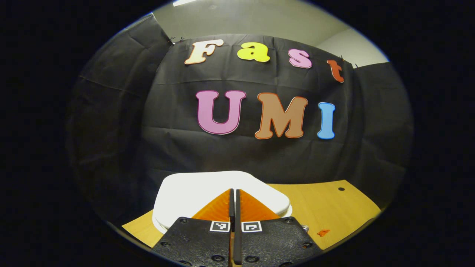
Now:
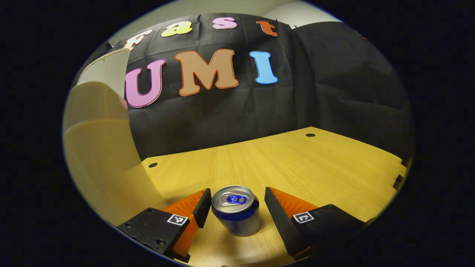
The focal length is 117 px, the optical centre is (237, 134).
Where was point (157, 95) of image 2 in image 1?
[232, 129]
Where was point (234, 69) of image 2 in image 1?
[303, 120]
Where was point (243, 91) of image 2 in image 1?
[305, 142]
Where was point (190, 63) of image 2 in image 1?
[270, 108]
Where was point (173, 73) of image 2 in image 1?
[252, 112]
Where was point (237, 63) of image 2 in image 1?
[307, 114]
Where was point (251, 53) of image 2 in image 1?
[319, 104]
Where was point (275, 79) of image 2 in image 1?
[332, 135]
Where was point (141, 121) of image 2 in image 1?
[210, 146]
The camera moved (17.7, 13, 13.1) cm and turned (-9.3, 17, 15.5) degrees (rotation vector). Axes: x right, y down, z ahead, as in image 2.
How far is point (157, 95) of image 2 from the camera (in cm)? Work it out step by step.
Match in image 1: (232, 129)
Lens distortion: too large to triangulate
Depth ≈ 47.5 cm
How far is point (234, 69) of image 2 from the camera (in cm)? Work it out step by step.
Match in image 1: (303, 120)
Lens distortion: too large to triangulate
Depth ≈ 56.8 cm
